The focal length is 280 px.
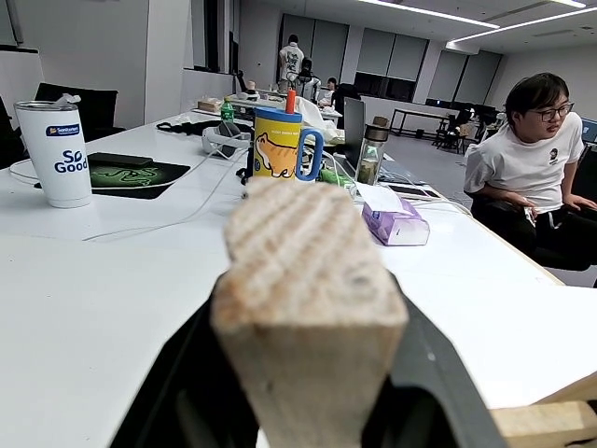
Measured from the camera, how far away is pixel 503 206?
131.3 centimetres

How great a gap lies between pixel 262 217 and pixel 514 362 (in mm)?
385

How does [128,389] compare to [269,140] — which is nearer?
[128,389]

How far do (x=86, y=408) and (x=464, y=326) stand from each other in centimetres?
40.7

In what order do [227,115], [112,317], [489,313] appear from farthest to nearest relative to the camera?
[227,115], [489,313], [112,317]

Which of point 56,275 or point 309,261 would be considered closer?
point 309,261

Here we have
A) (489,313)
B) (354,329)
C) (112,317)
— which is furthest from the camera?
(489,313)

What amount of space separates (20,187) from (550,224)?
1856 mm

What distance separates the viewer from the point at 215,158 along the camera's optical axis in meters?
0.93

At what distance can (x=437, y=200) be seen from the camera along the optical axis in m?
0.83

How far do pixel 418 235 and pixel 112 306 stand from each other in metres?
0.51

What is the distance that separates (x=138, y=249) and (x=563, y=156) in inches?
63.00

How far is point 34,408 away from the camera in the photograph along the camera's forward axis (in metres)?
0.21

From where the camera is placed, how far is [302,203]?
0.250ft

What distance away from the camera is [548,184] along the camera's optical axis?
49.24 inches

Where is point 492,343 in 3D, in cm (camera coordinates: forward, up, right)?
(34.9, -12.1, 23.2)

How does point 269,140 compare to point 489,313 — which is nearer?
point 489,313

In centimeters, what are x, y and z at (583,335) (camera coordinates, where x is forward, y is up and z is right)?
(38.3, -12.5, 38.3)

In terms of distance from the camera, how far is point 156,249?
424 millimetres

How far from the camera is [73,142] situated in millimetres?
466

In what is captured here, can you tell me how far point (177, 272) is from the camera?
1.262ft

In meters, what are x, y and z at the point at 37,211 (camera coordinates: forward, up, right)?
(0.476, 0.056, -0.452)

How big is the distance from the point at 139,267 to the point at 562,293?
26.22 inches
